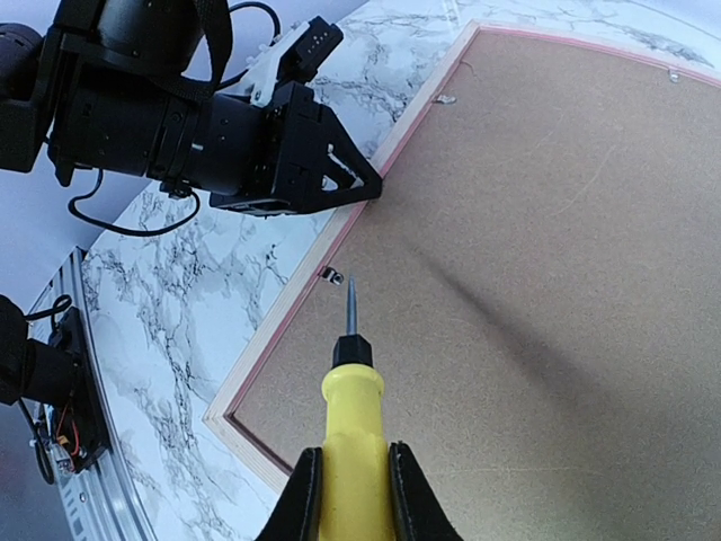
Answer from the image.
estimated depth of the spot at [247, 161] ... 0.202 metres.
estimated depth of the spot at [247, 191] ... 0.212 metres.
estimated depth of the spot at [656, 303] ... 0.169 metres.
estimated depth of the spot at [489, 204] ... 0.238 metres.
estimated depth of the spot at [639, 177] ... 0.202 metres.
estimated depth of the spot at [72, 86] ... 0.134 metres.
